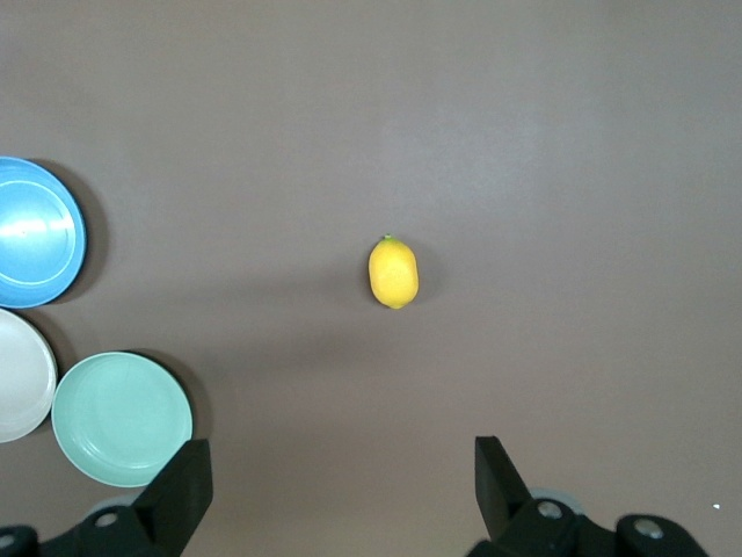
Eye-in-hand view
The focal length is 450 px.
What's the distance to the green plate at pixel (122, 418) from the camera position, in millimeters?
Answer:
Approx. 637 mm.
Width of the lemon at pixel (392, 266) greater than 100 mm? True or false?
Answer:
False.
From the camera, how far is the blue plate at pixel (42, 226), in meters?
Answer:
Approx. 0.596 m.
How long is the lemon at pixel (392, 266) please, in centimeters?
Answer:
Approx. 8.8 cm.
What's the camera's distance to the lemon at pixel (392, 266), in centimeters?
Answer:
Approx. 53.8 cm.
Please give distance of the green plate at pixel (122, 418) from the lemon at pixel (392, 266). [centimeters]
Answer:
Approx. 44.9 cm.
